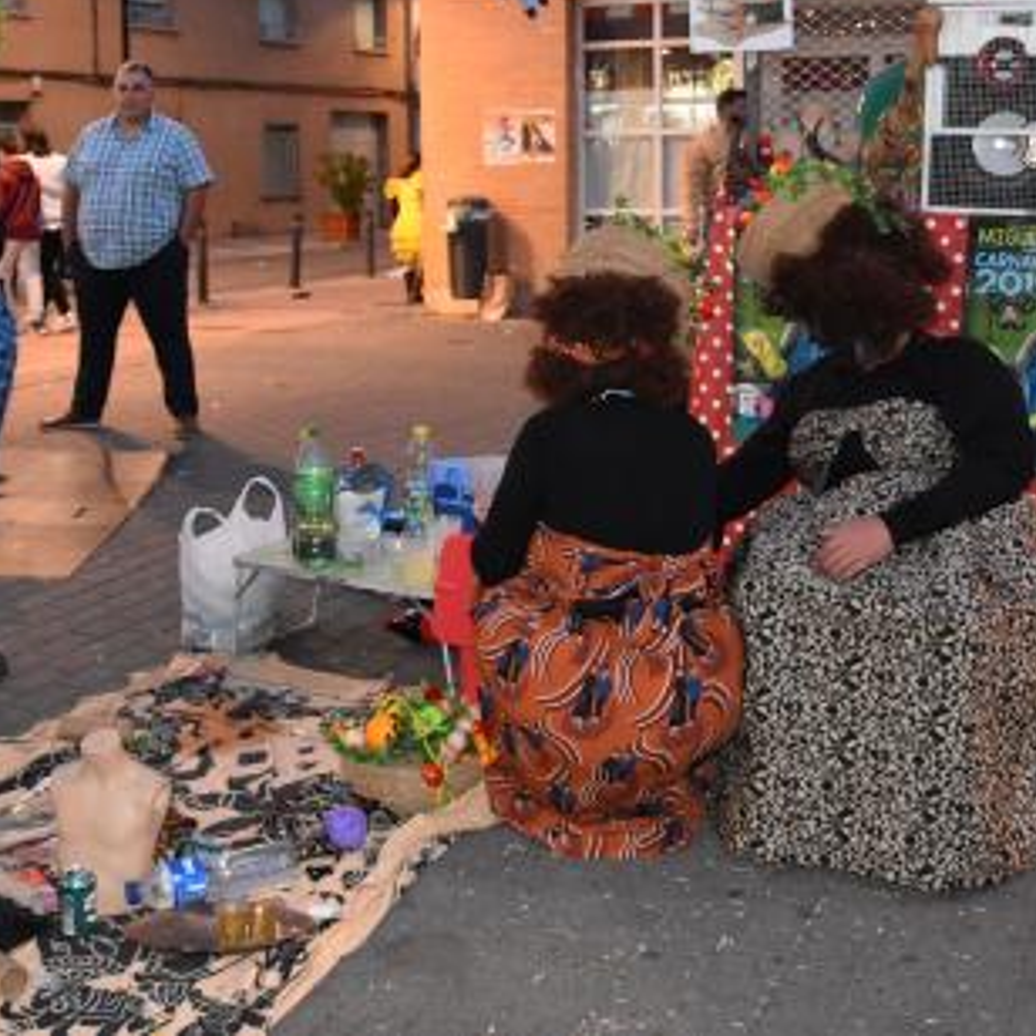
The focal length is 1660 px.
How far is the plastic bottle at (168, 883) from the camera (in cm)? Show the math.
Endpoints: (127, 888), (210, 875)
Physical size ≈ 18.4 cm
Size in the image = sqrt((210 - 127)^2 + (888 - 875)^2) = 84 px
Depth = focal length * physical size / size in the image = 1660 * 18.4 / 84 = 363.6 cm
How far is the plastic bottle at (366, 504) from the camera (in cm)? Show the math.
Endpoints: (362, 448), (354, 562)
Physical size ≈ 36.0 cm
Size in the image = sqrt((362 - 354)^2 + (562 - 448)^2) = 114 px
Depth = focal length * physical size / size in the image = 1660 * 36.0 / 114 = 524.2 cm
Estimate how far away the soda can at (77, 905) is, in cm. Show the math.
Endpoints: (76, 867), (79, 936)
Physical size ≈ 14.7 cm
Size in the image = sqrt((79 - 76)^2 + (936 - 867)^2) = 69 px
Depth = focal length * physical size / size in the image = 1660 * 14.7 / 69 = 353.7 cm
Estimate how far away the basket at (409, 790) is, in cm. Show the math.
Endpoints: (340, 775), (482, 778)
Physical size ≈ 34.9 cm
Size in the image = sqrt((482 - 340)^2 + (778 - 775)^2) = 142 px
Depth = focal length * physical size / size in the image = 1660 * 34.9 / 142 = 408.0 cm
